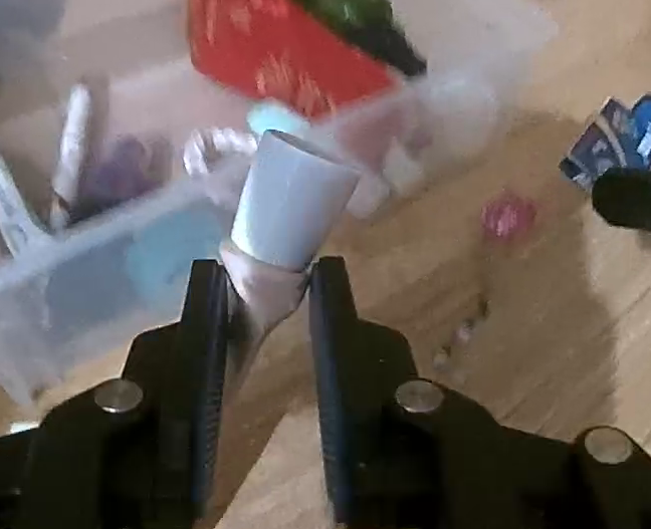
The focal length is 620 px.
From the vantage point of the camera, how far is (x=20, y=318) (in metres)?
0.169

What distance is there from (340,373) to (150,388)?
2.8 centimetres

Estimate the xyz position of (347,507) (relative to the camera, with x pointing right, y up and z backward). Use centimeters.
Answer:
(0.3, -3.1, -7.4)

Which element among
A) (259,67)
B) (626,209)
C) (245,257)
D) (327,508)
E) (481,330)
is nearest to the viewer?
(245,257)

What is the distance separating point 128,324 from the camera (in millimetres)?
214

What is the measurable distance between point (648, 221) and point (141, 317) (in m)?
0.169

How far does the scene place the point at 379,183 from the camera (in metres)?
0.249

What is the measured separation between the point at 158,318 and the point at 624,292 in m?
0.197

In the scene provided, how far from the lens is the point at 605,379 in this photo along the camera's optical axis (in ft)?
0.756

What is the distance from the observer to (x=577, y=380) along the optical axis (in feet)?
0.755

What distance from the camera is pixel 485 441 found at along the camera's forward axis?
7.5 cm

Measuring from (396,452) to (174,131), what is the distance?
0.243 m

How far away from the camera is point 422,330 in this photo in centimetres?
24.0

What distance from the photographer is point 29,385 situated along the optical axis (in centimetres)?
20.3

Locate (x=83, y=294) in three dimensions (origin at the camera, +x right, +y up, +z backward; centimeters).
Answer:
(-7.3, -1.1, -18.0)

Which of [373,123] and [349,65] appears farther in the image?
[349,65]

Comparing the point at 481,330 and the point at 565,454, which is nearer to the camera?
the point at 565,454

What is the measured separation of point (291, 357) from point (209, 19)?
16.7 centimetres

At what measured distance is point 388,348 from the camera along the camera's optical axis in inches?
3.89

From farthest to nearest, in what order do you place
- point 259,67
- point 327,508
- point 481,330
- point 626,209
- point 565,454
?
point 259,67, point 481,330, point 327,508, point 626,209, point 565,454

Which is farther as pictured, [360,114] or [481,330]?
[481,330]

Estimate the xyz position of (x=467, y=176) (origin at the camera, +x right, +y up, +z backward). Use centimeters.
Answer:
(6.8, 4.1, -29.0)

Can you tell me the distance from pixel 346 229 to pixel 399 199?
30 millimetres
